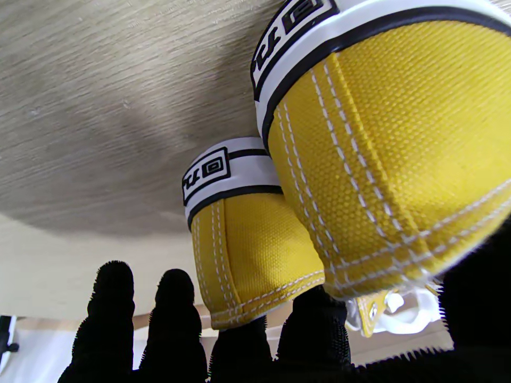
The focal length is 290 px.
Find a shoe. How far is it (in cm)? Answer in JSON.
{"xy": [257, 262], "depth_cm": 10.7}
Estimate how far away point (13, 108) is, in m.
0.100
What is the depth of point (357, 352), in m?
0.394
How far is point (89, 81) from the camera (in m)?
0.095
